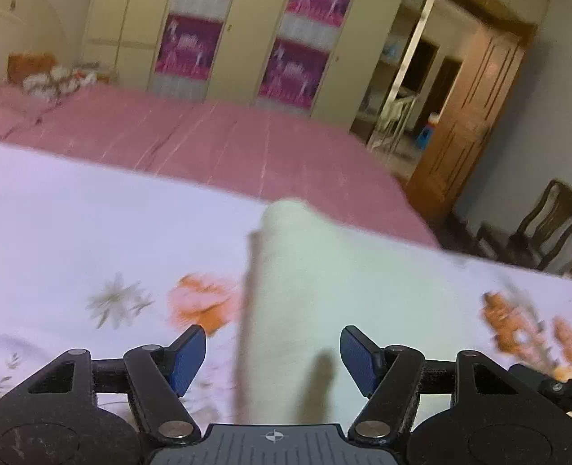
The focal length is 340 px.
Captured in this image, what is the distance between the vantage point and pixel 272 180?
1.107 m

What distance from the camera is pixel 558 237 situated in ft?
5.644

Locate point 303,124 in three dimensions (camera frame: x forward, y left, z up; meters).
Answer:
(1.802, -0.098, 0.596)

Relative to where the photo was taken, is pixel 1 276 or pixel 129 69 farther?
pixel 129 69

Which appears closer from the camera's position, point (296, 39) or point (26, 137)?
point (26, 137)

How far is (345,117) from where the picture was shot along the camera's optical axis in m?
2.396

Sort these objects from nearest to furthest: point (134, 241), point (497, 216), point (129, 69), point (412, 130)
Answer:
point (134, 241), point (129, 69), point (497, 216), point (412, 130)

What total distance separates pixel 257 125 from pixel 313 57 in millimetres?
947

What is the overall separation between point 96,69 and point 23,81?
837 mm

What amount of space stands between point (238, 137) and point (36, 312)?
123.6 cm

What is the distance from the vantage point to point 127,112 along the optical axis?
4.490ft

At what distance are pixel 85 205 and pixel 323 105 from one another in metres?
2.262

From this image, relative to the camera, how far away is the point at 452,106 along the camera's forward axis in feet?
9.363

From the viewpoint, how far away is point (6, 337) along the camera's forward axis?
0.173m

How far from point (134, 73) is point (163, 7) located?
515mm

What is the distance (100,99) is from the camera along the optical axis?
142.4 centimetres

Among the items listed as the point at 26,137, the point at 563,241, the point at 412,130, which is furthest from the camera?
the point at 412,130

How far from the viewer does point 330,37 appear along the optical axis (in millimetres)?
2021

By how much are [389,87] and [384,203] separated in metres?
1.857

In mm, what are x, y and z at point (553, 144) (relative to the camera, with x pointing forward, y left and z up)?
(1839, -1974, 671)

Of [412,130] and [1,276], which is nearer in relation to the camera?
[1,276]

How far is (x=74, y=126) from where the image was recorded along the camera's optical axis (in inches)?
43.76

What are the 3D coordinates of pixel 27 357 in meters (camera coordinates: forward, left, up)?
(0.168, 0.176, -0.083)
